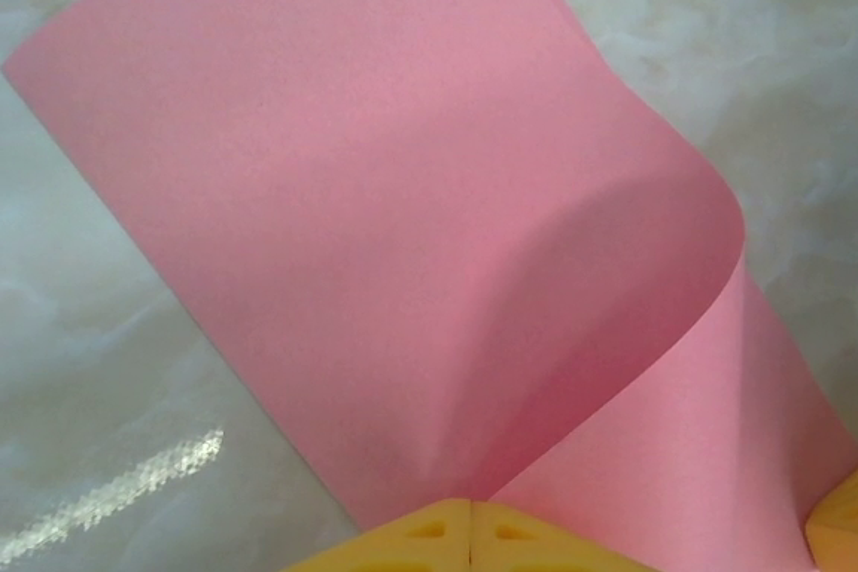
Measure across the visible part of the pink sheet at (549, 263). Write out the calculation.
True span ~ 10.1 cm
Edges: (306, 457), (693, 149)
Span in the image = sqrt((693 - 306)**2 + (457 - 149)**2) = 495 px
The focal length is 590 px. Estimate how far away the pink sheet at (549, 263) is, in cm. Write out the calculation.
Distance from the camera = focal length * true span / span in the image = 590 * 10.1 / 495 = 12.0 cm
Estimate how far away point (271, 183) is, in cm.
10.2
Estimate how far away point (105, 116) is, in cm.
9.6
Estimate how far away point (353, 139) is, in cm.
10.6
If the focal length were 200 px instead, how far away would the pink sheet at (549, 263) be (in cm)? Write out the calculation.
Distance from the camera = focal length * true span / span in the image = 200 * 10.1 / 495 = 4.1 cm
